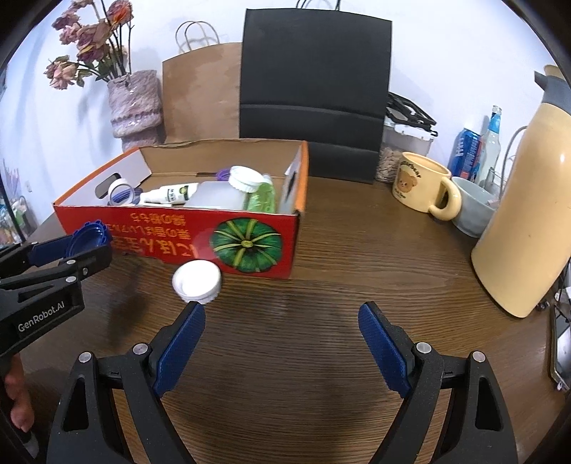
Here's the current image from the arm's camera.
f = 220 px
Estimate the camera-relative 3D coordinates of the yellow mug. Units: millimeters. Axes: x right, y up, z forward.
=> (214, 89, 282)
